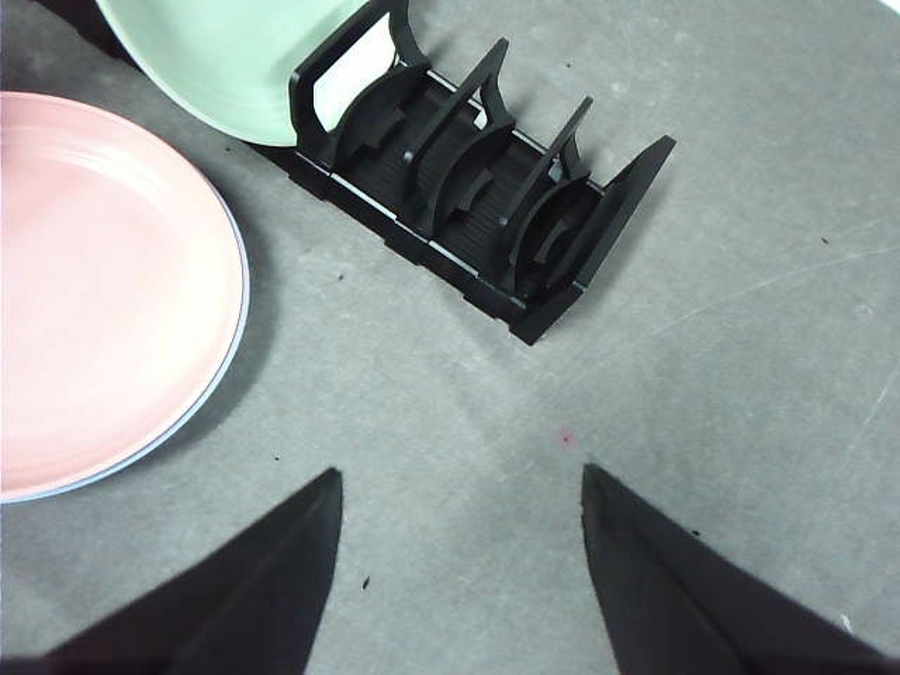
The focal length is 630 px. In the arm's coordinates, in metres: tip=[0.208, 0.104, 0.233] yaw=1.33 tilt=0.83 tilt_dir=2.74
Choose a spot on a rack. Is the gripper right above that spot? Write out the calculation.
Rack: pixel (478, 197)
Spot straight below the gripper: (378, 578)
Gap right in the image ≈ 0.045 m
Gap up in the image ≈ 0.220 m
Image right, in the arm's axes = (cos(yaw), sin(yaw)) = (cos(1.33), sin(1.33)) = (0.238, 0.971)
Image up, in the arm's axes = (-sin(yaw), cos(yaw)) = (-0.971, 0.238)
Move = gap right × image right + gap up × image up = 0.045 × (0.238, 0.971) + 0.220 × (-0.971, 0.238) = (-0.203, 0.096) m
Goal = tip + move = (0.208, 0.104) + (-0.203, 0.096) = (0.005, 0.200) m
Distance to move = √((-0.203)² + 0.096²) = 0.225 m
Lined up (within 0.02 m)? 0.225 ≥ 0.02, so no
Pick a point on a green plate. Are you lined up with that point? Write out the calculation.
Green plate: pixel (241, 48)
Spot straight below the gripper: (378, 578)
Gap right in the image ≈ -0.097 m
Gap up in the image ≈ 0.260 m
Image right, in the arm's axes = (cos(yaw), sin(yaw)) = (cos(1.33), sin(1.33)) = (0.238, 0.971)
Image up, in the arm's axes = (-sin(yaw), cos(yaw)) = (-0.971, 0.238)
Move = gap right × image right + gap up × image up = -0.097 × (0.238, 0.971) + 0.260 × (-0.971, 0.238) = (-0.276, -0.032) m
Goal = tip + move = (0.208, 0.104) + (-0.276, -0.032) = (-0.068, 0.072) m
Distance to move = √((-0.276)² + (-0.032)²) = 0.278 m
Lined up (within 0.02 m)? 0.278 ≥ 0.02, so no
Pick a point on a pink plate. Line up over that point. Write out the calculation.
Pink plate: pixel (99, 281)
Spot straight below the gripper: (378, 578)
Gap right in the image ≈ -0.152 m
Gap up in the image ≈ 0.136 m
Image right, in the arm's axes = (cos(yaw), sin(yaw)) = (cos(1.33), sin(1.33)) = (0.238, 0.971)
Image up, in the arm's axes = (-sin(yaw), cos(yaw)) = (-0.971, 0.238)
Move = gap right × image right + gap up × image up = -0.152 × (0.238, 0.971) + 0.136 × (-0.971, 0.238) = (-0.168, -0.115) m
Goal = tip + move = (0.208, 0.104) + (-0.168, -0.115) = (0.040, -0.011) m
Distance to move = √((-0.168)² + (-0.115)²) = 0.204 m
Lined up already (within 0.02 m)? 0.204 ≥ 0.02, so no
